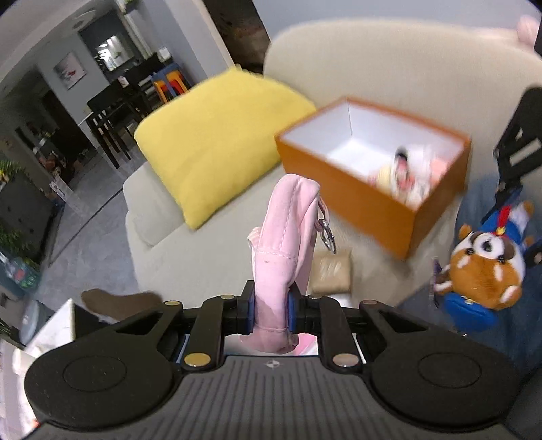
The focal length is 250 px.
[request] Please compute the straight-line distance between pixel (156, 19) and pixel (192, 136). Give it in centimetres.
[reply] ~192.4 centimetres
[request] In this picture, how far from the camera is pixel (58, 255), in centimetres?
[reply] ~168.4 centimetres
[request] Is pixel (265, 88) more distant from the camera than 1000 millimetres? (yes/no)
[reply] No
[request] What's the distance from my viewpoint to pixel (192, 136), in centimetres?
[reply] ~53.8 centimetres
